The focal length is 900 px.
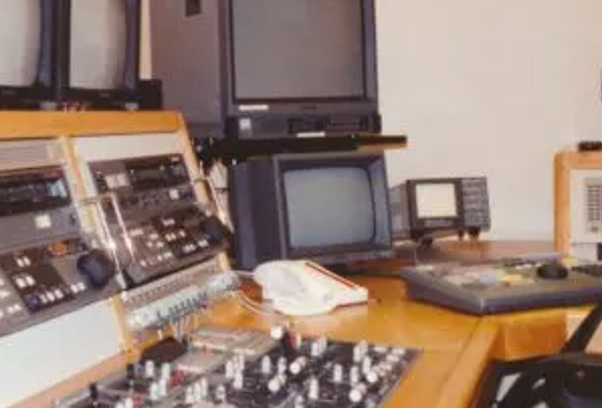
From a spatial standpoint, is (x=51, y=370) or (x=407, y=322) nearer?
(x=51, y=370)

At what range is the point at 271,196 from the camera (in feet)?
7.58

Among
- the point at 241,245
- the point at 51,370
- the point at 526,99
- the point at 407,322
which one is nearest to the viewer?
the point at 51,370

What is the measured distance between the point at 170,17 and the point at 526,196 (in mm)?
1484

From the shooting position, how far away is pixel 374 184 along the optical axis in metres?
2.51

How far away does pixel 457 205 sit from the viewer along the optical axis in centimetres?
284

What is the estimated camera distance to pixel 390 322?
195cm

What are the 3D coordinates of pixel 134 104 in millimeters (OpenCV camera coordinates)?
(-387, -232, 2054)

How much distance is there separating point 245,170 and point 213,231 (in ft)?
1.33

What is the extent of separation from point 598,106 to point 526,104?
0.23 m

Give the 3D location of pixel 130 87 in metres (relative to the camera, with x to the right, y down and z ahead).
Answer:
(-0.39, -0.27, 2.04)

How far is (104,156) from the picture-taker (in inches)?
67.1

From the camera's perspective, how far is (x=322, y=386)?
1.41 metres

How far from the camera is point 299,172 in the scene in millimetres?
2387

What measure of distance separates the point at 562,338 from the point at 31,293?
1213 mm

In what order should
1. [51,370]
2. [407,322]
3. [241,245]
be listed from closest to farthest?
[51,370] < [407,322] < [241,245]

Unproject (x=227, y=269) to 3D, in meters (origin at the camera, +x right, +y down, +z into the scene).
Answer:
(-0.17, 0.15, 2.06)

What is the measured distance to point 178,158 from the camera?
2.00 meters

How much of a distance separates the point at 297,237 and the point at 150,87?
21.7 inches

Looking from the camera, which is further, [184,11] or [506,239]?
[506,239]

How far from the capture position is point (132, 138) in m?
1.84

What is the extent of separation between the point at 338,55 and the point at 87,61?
88 centimetres
